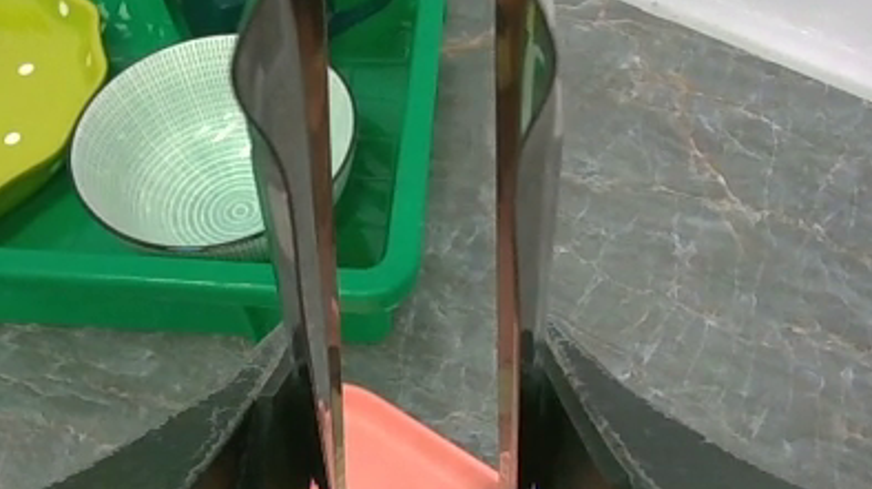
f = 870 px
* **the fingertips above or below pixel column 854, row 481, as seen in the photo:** above
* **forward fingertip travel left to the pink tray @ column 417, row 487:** 0.05 metres
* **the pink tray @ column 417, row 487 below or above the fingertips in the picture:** below
